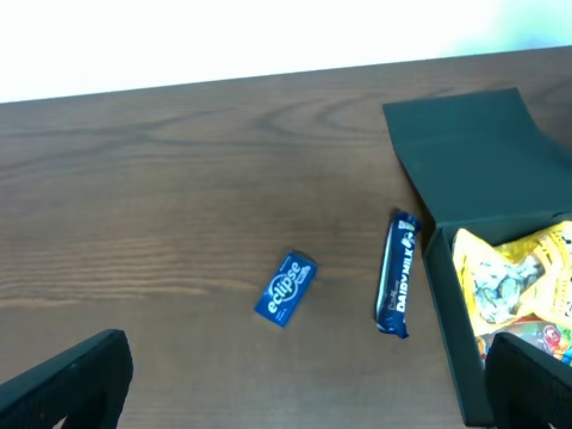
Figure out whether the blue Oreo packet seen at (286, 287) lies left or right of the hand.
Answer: left
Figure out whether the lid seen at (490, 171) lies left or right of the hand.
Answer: right
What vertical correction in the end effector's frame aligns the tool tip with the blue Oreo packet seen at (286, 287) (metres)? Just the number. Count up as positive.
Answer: -0.190
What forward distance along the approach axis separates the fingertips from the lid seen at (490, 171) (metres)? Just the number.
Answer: 0.373
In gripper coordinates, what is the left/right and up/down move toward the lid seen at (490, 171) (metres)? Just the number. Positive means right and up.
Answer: (0.225, -0.085)
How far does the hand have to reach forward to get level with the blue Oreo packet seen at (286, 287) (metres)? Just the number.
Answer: 0.281
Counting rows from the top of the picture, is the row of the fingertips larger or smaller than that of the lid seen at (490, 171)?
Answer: larger
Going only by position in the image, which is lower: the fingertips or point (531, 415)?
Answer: point (531, 415)
